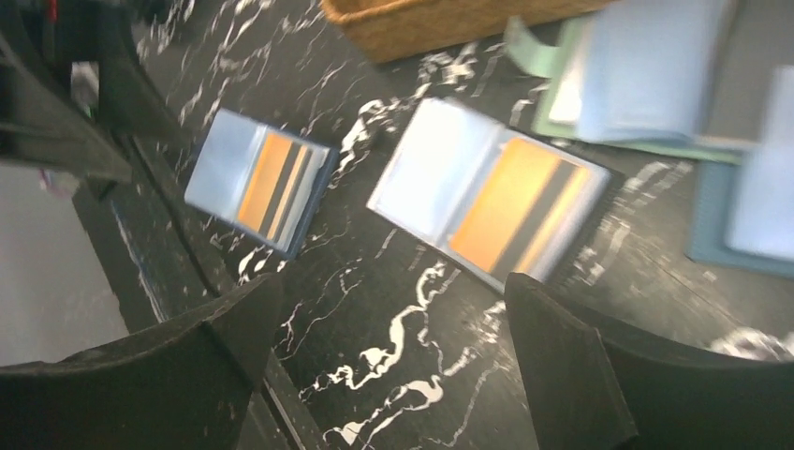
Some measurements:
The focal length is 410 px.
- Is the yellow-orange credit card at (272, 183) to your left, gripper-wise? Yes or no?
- Yes
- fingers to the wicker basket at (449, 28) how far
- About 8.3 in
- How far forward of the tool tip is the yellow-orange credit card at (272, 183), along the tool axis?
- About 7.1 in
